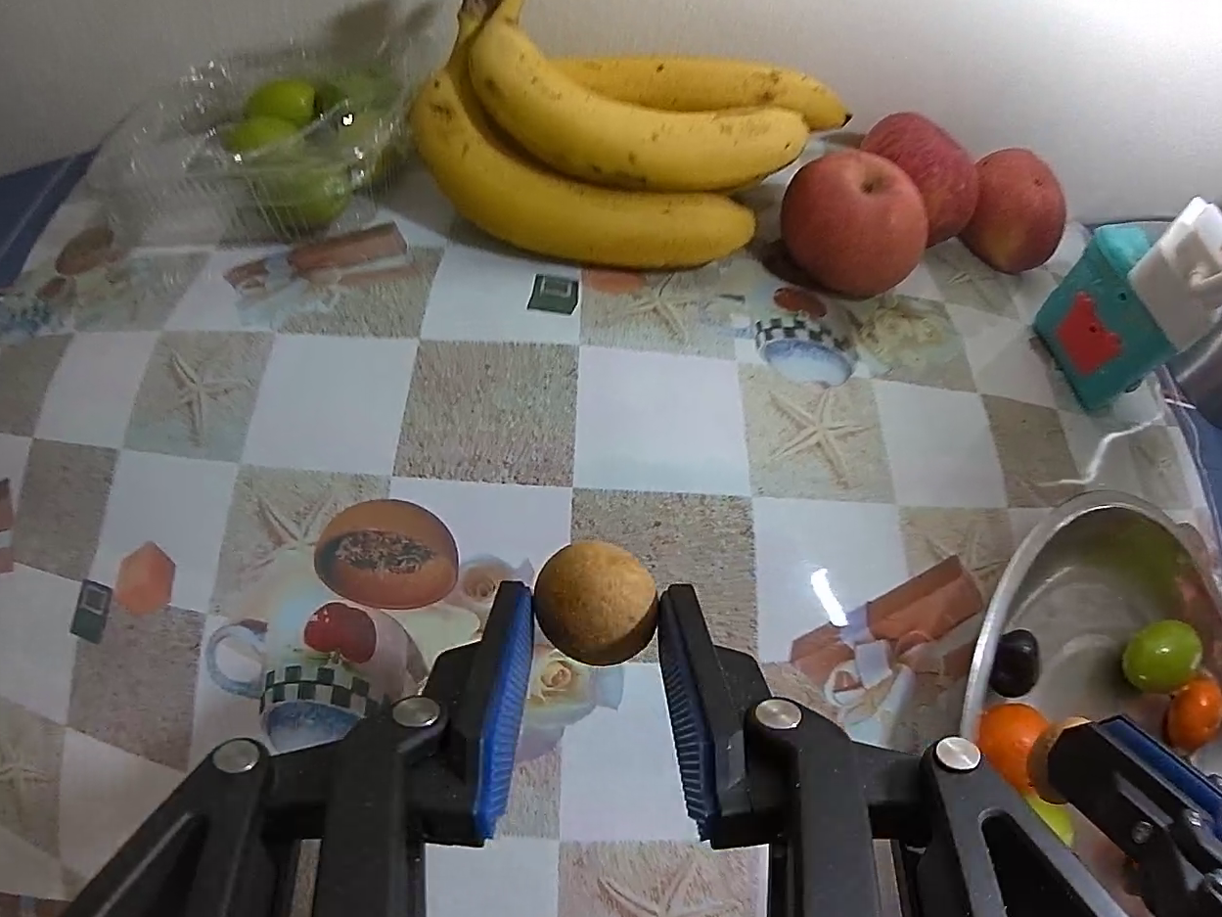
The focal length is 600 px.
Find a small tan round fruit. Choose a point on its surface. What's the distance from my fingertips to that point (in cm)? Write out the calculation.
Where the fingertips would meet: at (586, 597), depth: about 13.1 cm
Small tan round fruit: at (596, 604), depth: about 11.6 cm
Ahead = object depth - fingertip depth = 11.6 - 13.1 = -1.5 cm
Right of the fingertips: about 0.2 cm
Down from the fingertips: about -0.2 cm
Total distance = sqrt(ahead^2 + right^2 + down^2) = sqrt((-1.5)^2 + 0.2^2 + (-0.2)^2) = 1.5 cm
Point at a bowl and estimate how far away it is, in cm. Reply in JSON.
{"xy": [1000, 613], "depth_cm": 17.2}
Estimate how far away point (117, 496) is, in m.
0.20
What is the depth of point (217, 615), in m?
0.18
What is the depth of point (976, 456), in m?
0.24
